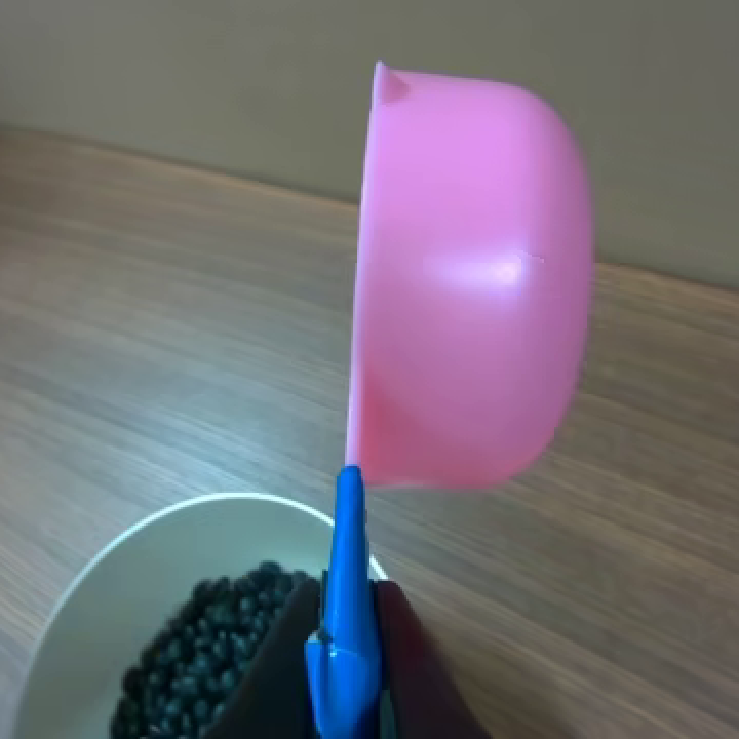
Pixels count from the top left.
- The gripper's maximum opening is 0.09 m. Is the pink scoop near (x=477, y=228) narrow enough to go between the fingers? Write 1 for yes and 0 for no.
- 1
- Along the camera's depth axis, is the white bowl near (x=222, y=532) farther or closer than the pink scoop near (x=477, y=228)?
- Farther.
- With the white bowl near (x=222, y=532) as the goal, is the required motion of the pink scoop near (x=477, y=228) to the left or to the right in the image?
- Left.
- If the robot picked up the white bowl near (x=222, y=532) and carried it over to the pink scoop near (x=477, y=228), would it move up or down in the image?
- Up.
